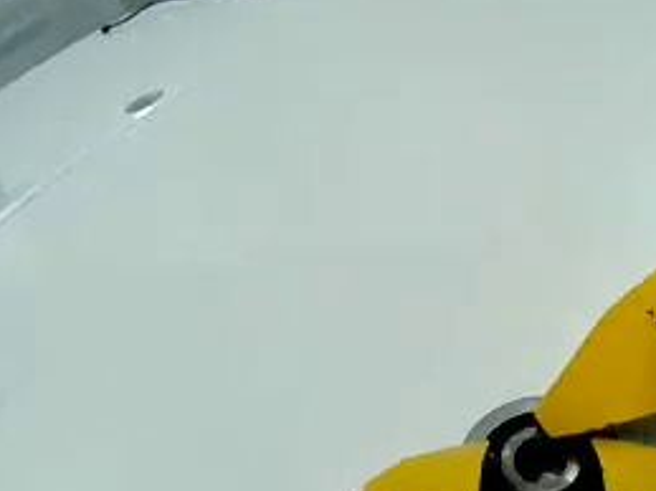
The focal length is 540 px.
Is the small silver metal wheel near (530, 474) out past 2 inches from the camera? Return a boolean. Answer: True
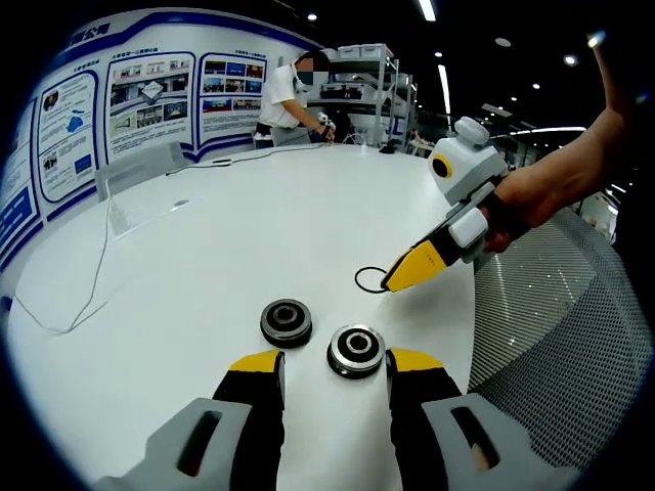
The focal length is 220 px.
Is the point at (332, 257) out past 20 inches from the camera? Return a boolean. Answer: False
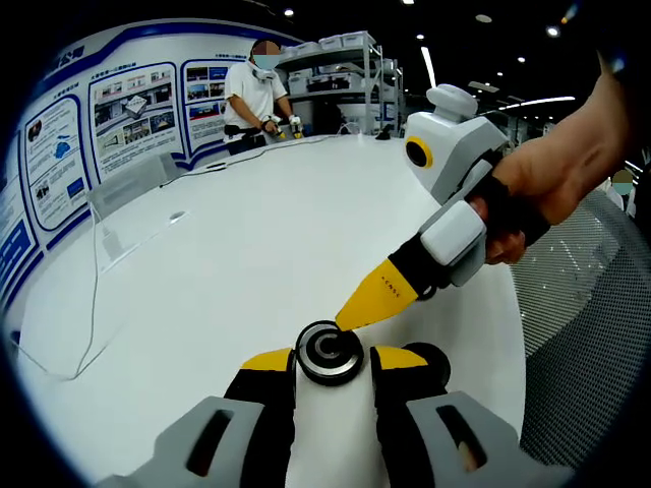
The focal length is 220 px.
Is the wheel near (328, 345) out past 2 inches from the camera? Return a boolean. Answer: True
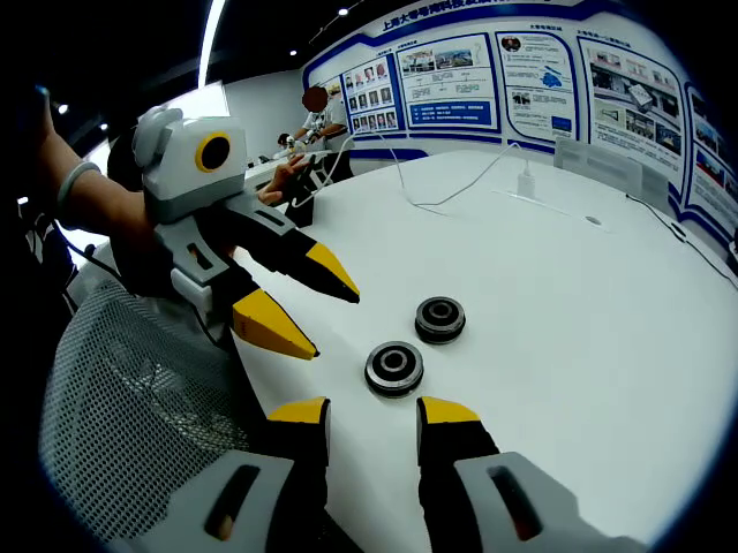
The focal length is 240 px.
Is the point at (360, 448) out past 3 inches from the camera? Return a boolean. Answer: True
